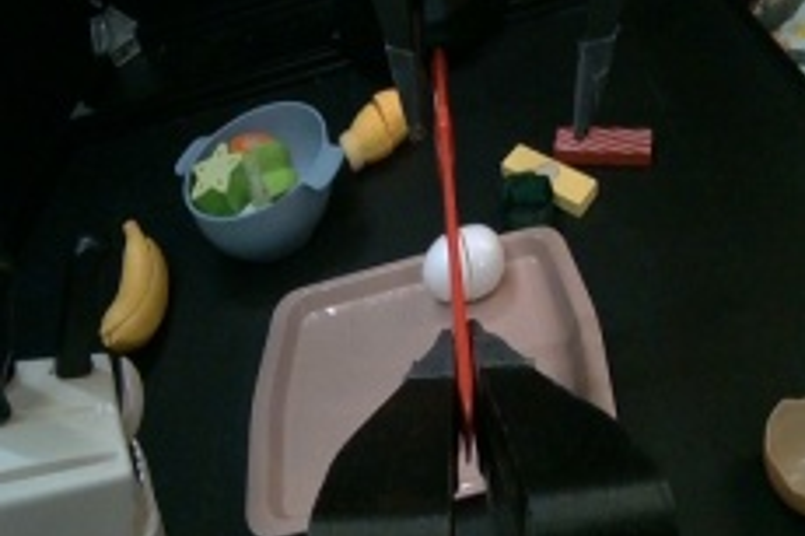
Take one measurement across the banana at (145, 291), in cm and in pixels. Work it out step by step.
Actual size ≈ 3.4 cm
Opposite edges: (121, 286), (165, 296)
Apparent size = √((165 - 121)² + (296 - 286)²) = 45 px
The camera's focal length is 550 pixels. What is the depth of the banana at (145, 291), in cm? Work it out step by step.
Depth = focal length · actual size / apparent size = 550 · 3.4 / 45 = 41.6 cm
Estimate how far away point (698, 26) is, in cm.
55.8
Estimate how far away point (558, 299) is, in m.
0.386
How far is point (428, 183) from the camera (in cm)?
49.0
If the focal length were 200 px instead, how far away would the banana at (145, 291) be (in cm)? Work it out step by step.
Depth = focal length · actual size / apparent size = 200 · 3.4 / 45 = 15.1 cm
